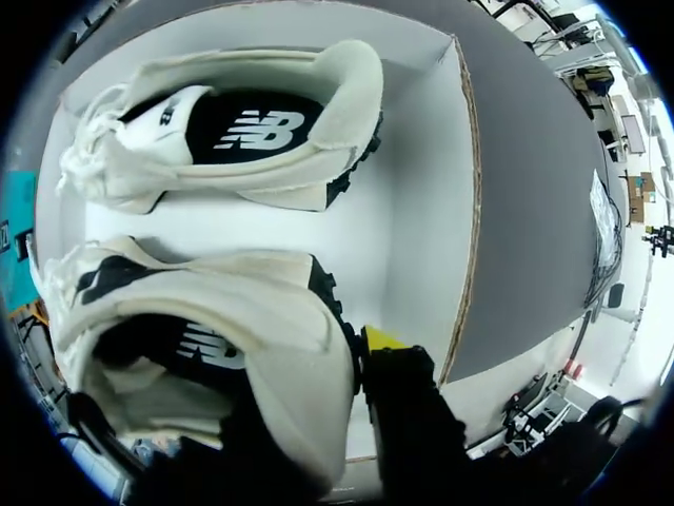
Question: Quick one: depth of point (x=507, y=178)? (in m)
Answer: 0.212 meters.

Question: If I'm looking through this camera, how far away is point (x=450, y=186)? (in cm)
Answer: 10.8 centimeters.

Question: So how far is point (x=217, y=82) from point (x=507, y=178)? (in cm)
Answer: 31.2 centimeters.

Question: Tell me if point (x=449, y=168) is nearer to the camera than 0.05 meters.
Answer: No.

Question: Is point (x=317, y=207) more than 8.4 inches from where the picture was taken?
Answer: No.

